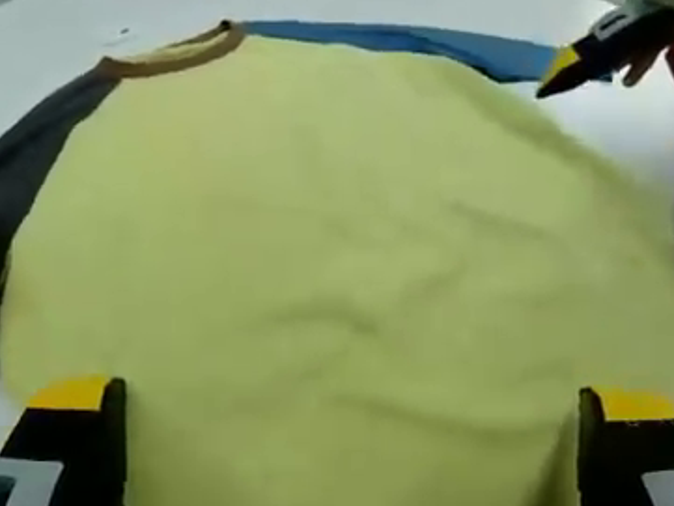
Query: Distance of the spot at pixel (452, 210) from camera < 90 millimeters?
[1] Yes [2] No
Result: [2] No
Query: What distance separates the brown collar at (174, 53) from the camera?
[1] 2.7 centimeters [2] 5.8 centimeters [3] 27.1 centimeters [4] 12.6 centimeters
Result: [3] 27.1 centimeters
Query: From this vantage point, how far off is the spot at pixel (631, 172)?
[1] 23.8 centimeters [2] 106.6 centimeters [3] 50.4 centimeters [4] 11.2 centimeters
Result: [1] 23.8 centimeters
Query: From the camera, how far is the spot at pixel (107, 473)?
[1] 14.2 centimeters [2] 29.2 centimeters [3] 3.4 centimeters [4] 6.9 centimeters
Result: [4] 6.9 centimeters
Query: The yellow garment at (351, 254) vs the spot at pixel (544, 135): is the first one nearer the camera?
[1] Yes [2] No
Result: [1] Yes
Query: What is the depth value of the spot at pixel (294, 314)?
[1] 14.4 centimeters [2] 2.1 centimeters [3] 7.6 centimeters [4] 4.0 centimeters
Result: [1] 14.4 centimeters
